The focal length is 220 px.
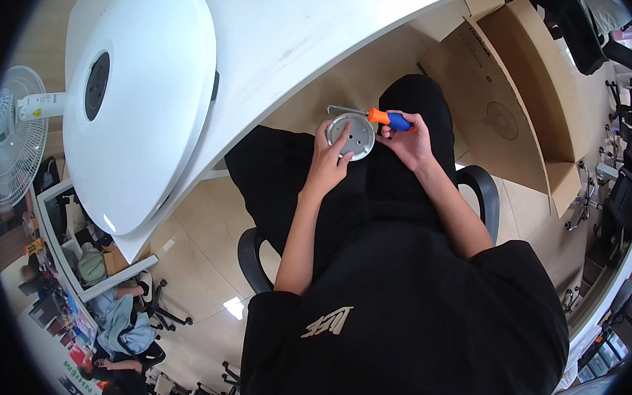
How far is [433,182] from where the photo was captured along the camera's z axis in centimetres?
40.2

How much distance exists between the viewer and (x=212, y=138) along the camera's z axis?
218 mm

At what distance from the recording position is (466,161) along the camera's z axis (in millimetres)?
854

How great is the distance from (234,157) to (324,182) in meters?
0.25

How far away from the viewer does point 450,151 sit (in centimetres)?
46.0

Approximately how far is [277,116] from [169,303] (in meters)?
1.58

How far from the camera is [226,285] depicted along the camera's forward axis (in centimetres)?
120.9

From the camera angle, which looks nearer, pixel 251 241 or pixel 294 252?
pixel 294 252

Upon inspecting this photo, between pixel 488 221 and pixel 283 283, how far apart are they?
46.0 cm

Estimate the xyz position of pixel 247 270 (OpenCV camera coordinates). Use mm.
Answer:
(-157, 168, 479)

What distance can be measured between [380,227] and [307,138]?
1.027 ft

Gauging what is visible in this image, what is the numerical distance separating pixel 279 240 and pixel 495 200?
0.53m

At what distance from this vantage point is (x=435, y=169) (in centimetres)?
40.0

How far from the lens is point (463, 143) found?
2.665ft

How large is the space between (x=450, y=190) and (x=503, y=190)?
2.682 ft

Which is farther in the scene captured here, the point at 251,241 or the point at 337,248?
the point at 251,241

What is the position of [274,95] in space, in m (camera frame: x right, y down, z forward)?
(-0.042, -0.099, 0.200)

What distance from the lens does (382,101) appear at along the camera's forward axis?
52.9 centimetres

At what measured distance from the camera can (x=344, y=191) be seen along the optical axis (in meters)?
0.56

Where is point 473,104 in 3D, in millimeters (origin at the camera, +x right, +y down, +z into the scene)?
(542, -316, 585)
